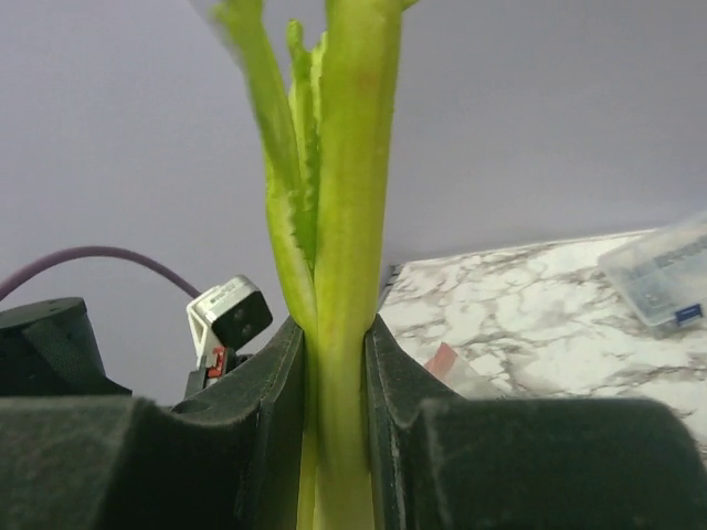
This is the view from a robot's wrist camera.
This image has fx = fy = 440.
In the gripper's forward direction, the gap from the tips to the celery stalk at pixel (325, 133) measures 1.5 cm.
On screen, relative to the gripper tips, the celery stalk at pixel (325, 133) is higher.
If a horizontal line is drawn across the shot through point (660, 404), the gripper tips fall above it.
